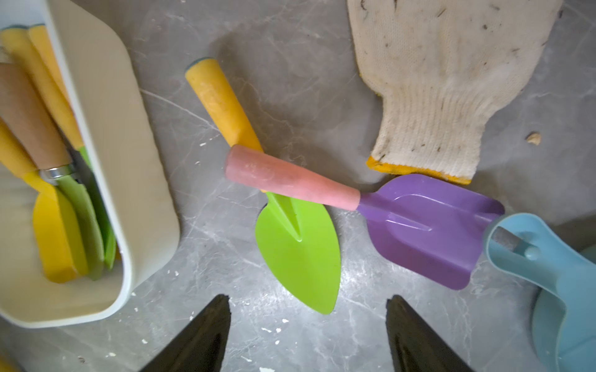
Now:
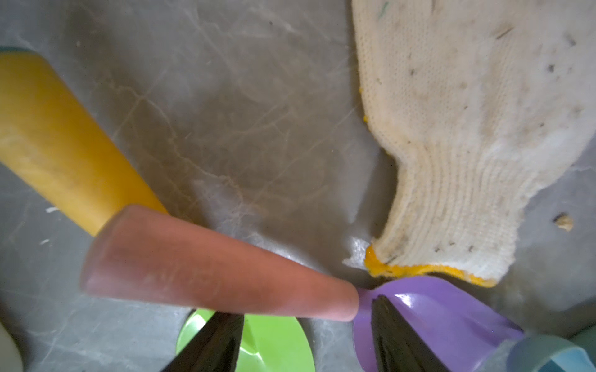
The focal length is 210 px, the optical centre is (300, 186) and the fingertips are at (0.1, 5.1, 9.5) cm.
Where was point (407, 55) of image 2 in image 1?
[383, 37]
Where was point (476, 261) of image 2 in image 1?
[446, 160]
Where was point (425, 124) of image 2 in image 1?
[400, 74]
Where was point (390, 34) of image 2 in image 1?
[371, 27]
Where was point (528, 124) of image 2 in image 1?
[475, 65]
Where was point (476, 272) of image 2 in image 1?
[450, 171]
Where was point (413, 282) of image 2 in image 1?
[403, 179]
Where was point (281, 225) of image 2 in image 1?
[316, 149]
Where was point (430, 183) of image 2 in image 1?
[403, 107]
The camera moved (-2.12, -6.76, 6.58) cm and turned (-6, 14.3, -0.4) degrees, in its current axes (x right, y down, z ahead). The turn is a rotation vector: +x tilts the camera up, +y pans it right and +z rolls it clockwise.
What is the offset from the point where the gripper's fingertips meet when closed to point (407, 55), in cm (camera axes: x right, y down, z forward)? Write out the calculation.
Same point in image 1: (383, 37)
Lens distortion: small
With the camera's turn undone = (383, 37) rotated by (6, -14.3, 0.4) degrees = (332, 13)
Disparity in x = 332 - 407 = -75 px
Pixels from centre = 332 - 300 = 32 px
Depth = (focal length * move right - pixels from centre * move ahead) / disparity = (210 * (-2.12) - 32 * 6.58) / (-75) = (-445.2 - 210.56) / (-75) = -655.76 / (-75) = 8.7 cm
Right of the camera ~ 4.4 cm
Down from the camera ~ -5.1 cm
From the fingertips = (right, down, depth) - fingertips = (4.4, -5.1, 8.7) - (0.1, 5.1, 9.5) = (4.3, -10.2, -0.8) cm
If I closed now, would that point be between the fingertips? no
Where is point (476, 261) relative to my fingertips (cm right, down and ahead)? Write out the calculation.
Same point in image 1: (446, 160)
Lens distortion: small
With the camera's turn undone = (446, 160) rotated by (6, -14.3, 0.4) degrees = (380, 143)
Disparity in y = 143 - 261 = -118 px
Pixels from centre = 143 - 186 = -43 px
Depth = (focal length * move down - pixels from centre * move ahead) / disparity = (210 * (-6.76) - (-43) * 6.58) / (-118) = (-1419.6 - (-282.94)) / (-118) = -1136.66 / (-118) = 9.6 cm
Right of the camera ~ 8.0 cm
Down from the camera ~ 3.2 cm
From the fingertips = (right, down, depth) - fingertips = (8.0, 3.2, 9.6) - (0.1, 5.1, 9.5) = (7.9, -1.9, 0.1) cm
If I closed now, would that point be between the fingertips? no
